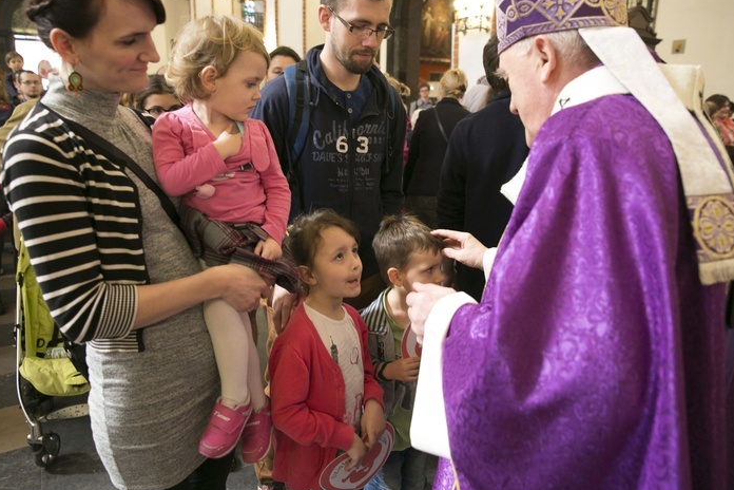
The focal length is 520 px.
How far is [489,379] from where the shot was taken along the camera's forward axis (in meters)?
0.93

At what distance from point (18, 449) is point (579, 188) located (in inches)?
123

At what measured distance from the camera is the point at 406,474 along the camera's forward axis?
2.14 meters

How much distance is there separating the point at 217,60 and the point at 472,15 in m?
7.10

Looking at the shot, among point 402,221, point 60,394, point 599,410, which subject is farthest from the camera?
point 60,394

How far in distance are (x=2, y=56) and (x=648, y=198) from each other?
17259 millimetres

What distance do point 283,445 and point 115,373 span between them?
2.39ft

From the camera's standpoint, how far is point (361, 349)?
1.84m

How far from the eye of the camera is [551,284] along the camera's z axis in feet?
3.00

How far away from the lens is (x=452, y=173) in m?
2.38

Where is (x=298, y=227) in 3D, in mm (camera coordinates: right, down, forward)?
(-240, -62, 1840)

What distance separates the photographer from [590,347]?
2.81 feet

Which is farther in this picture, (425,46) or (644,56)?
(425,46)

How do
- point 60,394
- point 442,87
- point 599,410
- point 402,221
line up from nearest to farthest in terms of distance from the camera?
1. point 599,410
2. point 402,221
3. point 60,394
4. point 442,87

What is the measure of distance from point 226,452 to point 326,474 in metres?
0.45

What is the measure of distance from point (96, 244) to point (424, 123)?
2.91 metres

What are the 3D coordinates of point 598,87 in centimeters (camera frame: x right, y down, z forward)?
(45, -30, 100)

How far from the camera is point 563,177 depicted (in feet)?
3.04

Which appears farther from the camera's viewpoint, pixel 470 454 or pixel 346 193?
pixel 346 193

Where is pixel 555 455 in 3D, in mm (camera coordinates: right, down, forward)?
(329, 367, 911)

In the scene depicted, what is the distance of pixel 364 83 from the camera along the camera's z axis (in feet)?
7.52

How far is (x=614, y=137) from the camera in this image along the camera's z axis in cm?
91

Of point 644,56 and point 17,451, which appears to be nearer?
point 644,56
